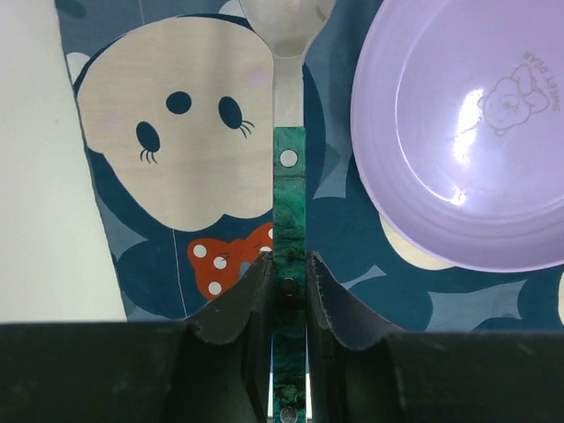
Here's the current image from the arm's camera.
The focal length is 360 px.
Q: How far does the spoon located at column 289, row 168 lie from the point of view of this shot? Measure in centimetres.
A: About 12.9 cm from the camera.
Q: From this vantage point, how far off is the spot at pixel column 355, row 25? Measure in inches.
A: 7.7 in.
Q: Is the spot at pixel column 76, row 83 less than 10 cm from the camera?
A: no
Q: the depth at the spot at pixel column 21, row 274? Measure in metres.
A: Maybe 0.275 m.
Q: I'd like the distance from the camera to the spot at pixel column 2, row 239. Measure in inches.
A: Close to 10.4 in.
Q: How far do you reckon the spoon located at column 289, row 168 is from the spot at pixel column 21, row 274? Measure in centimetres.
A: Somewhere around 25.7 cm.
